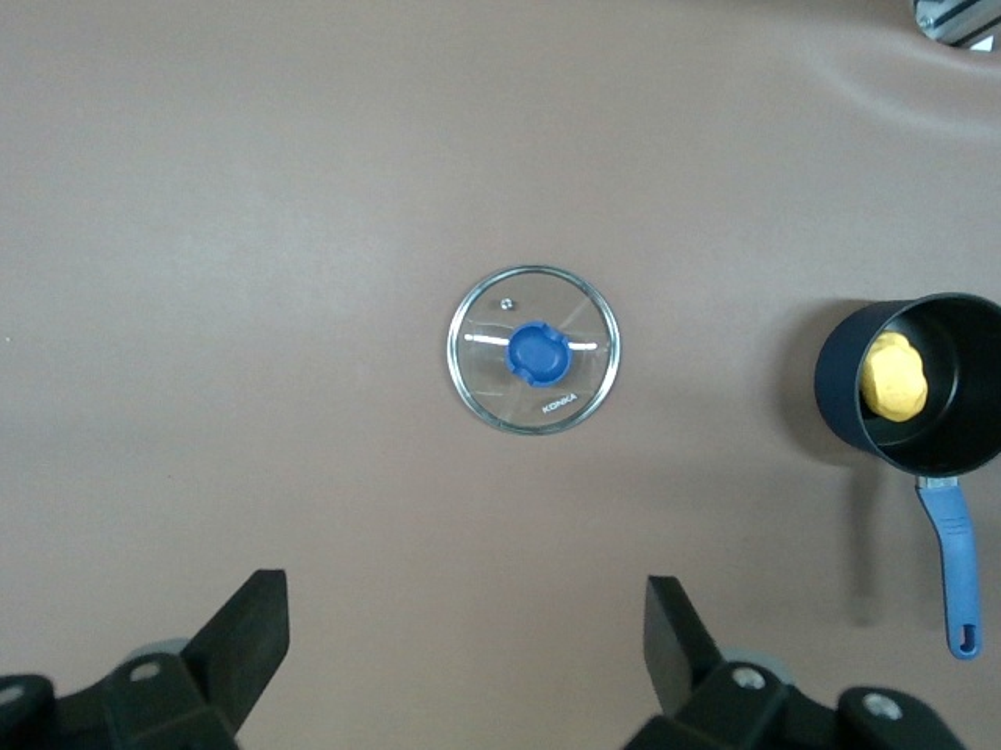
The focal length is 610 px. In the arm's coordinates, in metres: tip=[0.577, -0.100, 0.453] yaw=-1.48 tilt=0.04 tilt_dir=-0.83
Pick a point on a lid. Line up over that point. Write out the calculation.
Lid: pixel (534, 347)
Spot straight below the gripper: (481, 415)
Offset right in the image ≈ 0.049 m
Offset up in the image ≈ 0.068 m
Image right, in the arm's axes = (cos(yaw), sin(yaw)) = (cos(-1.48), sin(-1.48)) = (0.091, -0.996)
Image up, in the arm's axes = (-sin(yaw), cos(yaw)) = (0.996, 0.091)
Move = offset right × image right + offset up × image up = 0.049 × (0.091, -0.996) + 0.068 × (0.996, 0.091) = (0.072, -0.043) m
Target = tip + move = (0.577, -0.100) + (0.072, -0.043) = (0.649, -0.143) m
Distance to move = √(0.072² + (-0.043)²) = 0.084 m
Lined up to begin with (within 0.02 m)? 0.084 ≥ 0.02, so no
